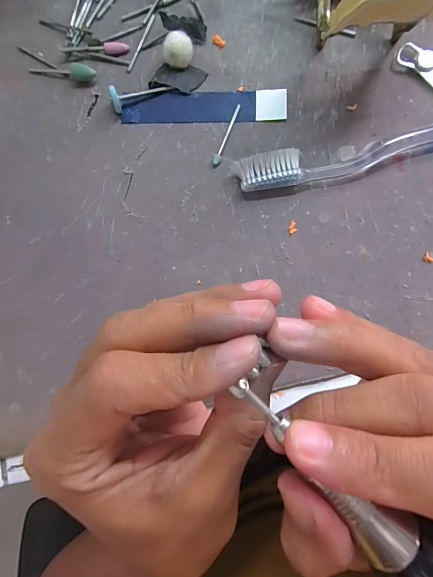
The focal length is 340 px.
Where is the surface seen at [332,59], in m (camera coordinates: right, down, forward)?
(0.075, -0.148, 0.213)

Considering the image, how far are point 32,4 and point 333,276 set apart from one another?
0.271m

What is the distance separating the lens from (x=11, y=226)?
0.209 metres

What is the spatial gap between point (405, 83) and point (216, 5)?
135 millimetres

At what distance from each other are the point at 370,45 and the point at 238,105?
96mm

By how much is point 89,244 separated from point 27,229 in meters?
0.041

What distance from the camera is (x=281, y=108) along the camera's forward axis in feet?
0.682

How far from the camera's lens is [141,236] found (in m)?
0.202

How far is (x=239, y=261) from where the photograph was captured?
7.73 inches

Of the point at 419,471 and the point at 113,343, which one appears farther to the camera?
the point at 113,343

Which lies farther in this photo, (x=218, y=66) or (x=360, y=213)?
(x=218, y=66)

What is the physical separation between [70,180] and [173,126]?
0.073 meters

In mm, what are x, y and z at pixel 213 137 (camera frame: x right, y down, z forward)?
(-1, -94, 210)

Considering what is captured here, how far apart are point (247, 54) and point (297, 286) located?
156mm

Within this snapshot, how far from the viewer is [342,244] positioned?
0.637 feet

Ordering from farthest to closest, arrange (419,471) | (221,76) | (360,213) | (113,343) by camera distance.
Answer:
(221,76)
(360,213)
(113,343)
(419,471)

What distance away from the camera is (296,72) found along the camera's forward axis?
0.214 meters

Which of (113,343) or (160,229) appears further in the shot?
(160,229)

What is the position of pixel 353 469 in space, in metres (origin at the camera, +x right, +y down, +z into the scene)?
(0.035, 0.047, 0.086)

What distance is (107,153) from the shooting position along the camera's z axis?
212mm

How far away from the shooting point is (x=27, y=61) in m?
0.227

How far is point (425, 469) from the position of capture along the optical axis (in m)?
0.082

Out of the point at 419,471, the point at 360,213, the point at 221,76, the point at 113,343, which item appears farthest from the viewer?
the point at 221,76
